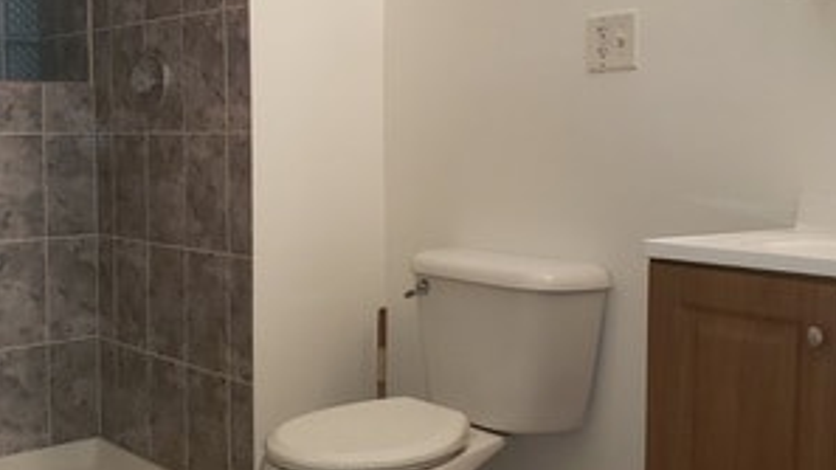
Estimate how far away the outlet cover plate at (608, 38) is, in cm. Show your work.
Opposite edges: (611, 12), (611, 73)
True span ≈ 12.1 cm
Span in the image = 73 - 12 = 61 px
Focal length ≈ 1010 px
Depth = focal length * true span / span in the image = 1010 * 12.1 / 61 = 200.3 cm
